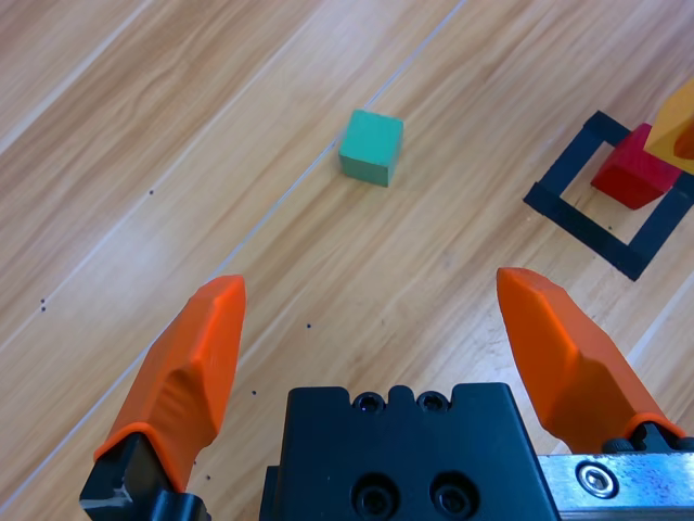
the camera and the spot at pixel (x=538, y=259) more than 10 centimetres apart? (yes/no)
Yes
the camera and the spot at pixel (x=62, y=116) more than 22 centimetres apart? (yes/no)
Yes
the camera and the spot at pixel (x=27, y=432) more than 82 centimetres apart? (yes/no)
No
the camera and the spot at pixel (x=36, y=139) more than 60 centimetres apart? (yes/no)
No
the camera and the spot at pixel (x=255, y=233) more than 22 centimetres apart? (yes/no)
Yes
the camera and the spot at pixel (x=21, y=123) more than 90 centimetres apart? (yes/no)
No
